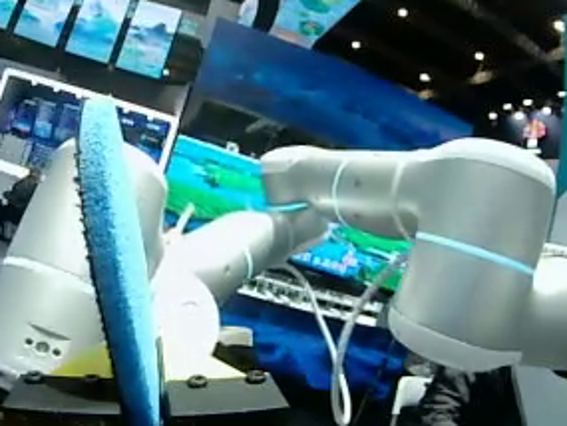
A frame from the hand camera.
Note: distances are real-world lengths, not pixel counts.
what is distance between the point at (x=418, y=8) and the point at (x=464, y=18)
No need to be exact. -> 0.7 m
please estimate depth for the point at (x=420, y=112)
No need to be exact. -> 2.6 m
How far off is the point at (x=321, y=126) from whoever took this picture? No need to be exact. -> 2.5 m
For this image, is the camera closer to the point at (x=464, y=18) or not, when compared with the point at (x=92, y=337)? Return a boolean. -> False
